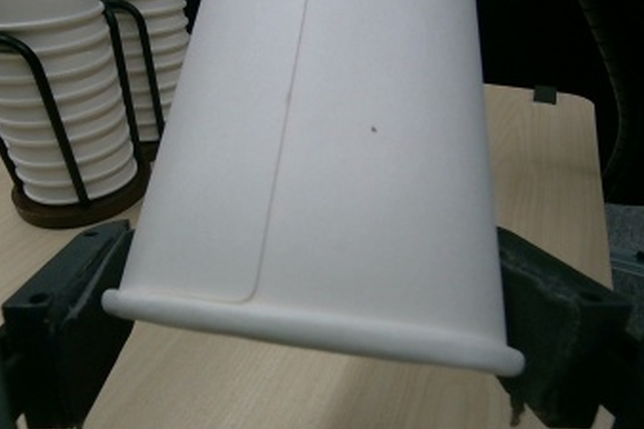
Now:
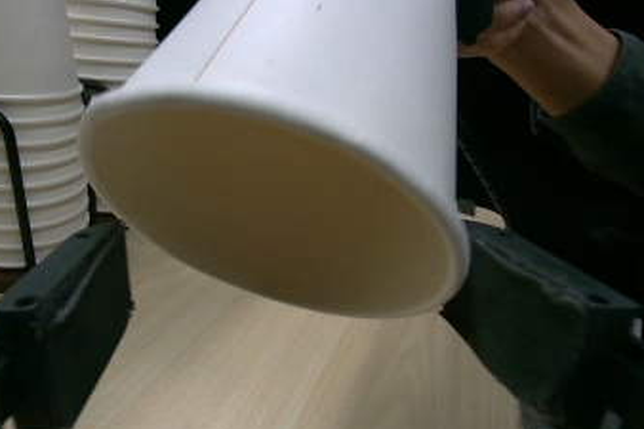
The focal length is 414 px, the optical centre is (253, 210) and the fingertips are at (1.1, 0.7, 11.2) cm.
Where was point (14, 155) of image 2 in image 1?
[45, 88]
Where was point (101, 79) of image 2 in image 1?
out of view
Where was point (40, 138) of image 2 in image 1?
[69, 66]
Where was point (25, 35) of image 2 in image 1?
out of view
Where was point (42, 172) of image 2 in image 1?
[78, 103]
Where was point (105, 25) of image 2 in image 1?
out of view
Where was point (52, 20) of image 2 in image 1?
out of view
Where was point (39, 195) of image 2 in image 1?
[78, 128]
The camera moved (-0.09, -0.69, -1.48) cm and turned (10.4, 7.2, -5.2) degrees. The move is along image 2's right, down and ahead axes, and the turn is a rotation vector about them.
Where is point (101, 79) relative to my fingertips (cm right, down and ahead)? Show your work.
Match in image 1: out of view, so can't triangulate
Depth ≈ 29.5 cm
Right of the camera = (x - centre x) * depth / focal length = (101 - 253) * 29.5 / 414 = -10.8 cm
Down from the camera = (y - centre y) * depth / focal length = (79 - 210) * 29.5 / 414 = -9.3 cm
Offset = (right, down, depth) - fingertips = (-10.8, -9.3, 29.5) - (1.1, 0.7, 11.2) = (-11.9, -10.0, 18.3) cm
Would the fingertips close on that exact spot? no
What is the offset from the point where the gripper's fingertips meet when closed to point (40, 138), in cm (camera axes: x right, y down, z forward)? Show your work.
Match in image 1: (69, 66)
Lens distortion: small
Corrected for the turn = (69, 66) rotated by (-10.4, -7.2, 5.2) degrees = (25, 121)
Parallax in y = 121 - 138 = -17 px
Pixels from centre = 121 - 210 = -89 px
Depth = (focal length * move down - pixels from centre * move ahead) / parallax = (414 * (-0.69) - (-89) * (-1.48)) / (-17) = (-285.66 - 131.72) / (-17) = -417.38 / (-17) = 24.6 cm
Right of the camera = (x - centre x) * depth / focal length = (40 - 253) * 24.6 / 414 = -12.7 cm
Down from the camera = (y - centre y) * depth / focal length = (138 - 210) * 24.6 / 414 = -4.3 cm
Offset = (right, down, depth) - fingertips = (-12.7, -4.3, 24.6) - (1.1, 0.7, 11.2) = (-13.8, -5.0, 13.4) cm
Would the fingertips close on that exact spot? no
